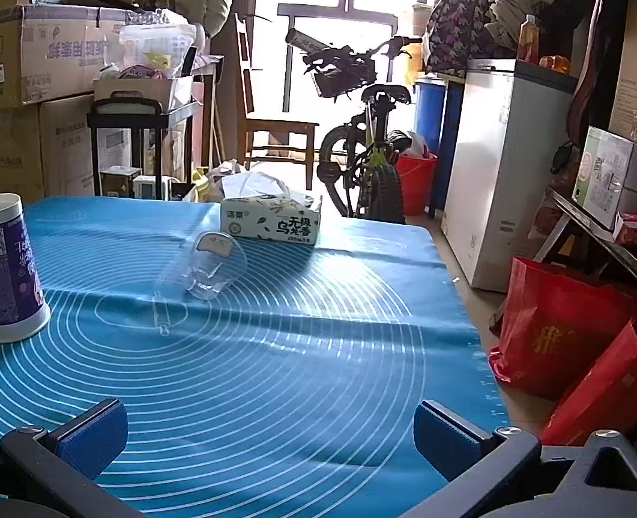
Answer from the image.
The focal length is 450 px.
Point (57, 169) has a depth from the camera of 0.89 meters.
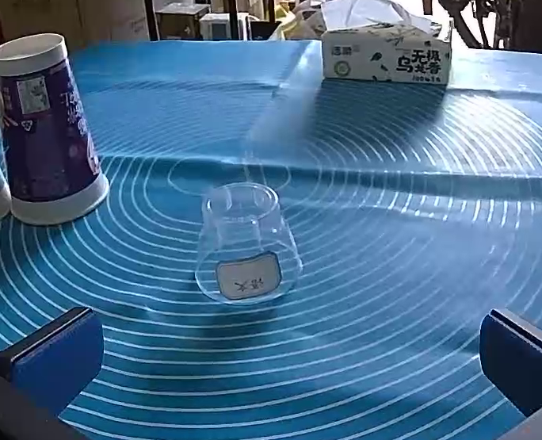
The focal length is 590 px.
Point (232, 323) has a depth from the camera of 0.31 meters.
